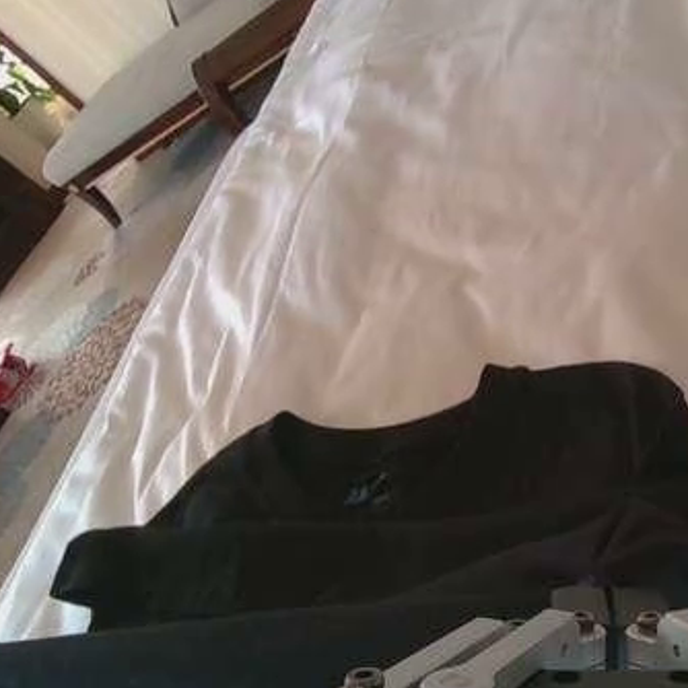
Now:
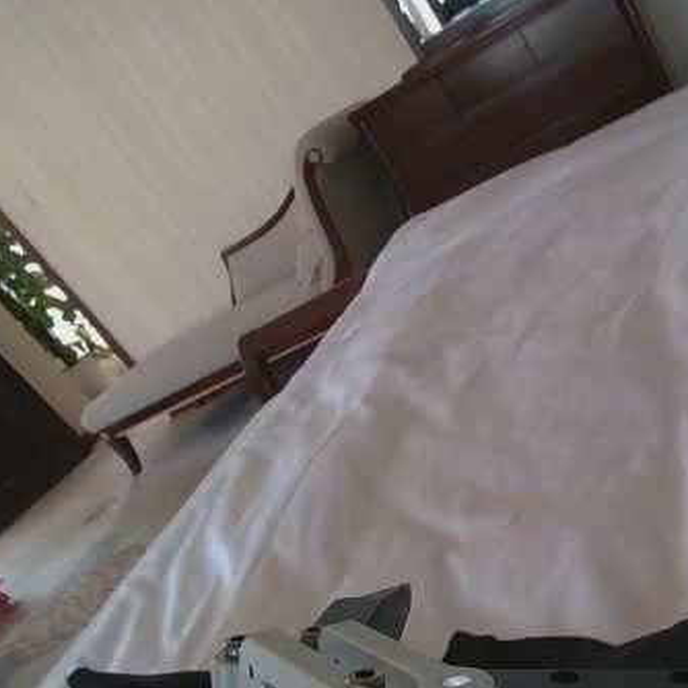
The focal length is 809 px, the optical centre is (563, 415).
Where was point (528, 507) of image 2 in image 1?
[546, 229]
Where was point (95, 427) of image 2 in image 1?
[61, 180]
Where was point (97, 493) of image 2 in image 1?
[82, 248]
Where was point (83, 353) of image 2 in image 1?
[24, 96]
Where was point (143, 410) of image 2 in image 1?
[106, 157]
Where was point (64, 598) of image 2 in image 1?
[79, 356]
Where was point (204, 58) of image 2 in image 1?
out of view
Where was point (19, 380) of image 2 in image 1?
out of view
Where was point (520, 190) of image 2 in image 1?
out of view
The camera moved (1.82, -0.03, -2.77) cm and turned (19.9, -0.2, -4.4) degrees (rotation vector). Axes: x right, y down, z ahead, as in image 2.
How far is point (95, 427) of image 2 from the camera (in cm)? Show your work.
Match in image 1: (61, 180)
Lens distortion: small
Corrected for the turn = (61, 180) rotated by (-19.9, 0.2, 4.4) degrees = (95, 432)
Shift in y = 432 - 427 = 5 px, too small to triangulate
Depth by eye: about 377.1 cm
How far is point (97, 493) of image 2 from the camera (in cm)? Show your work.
Match in image 1: (82, 248)
Lens distortion: small
Corrected for the turn = (82, 248) rotated by (-19.9, 0.2, 4.4) degrees = (98, 496)
Shift in y = 496 - 493 = 3 px, too small to triangulate
Depth by eye: about 398.8 cm
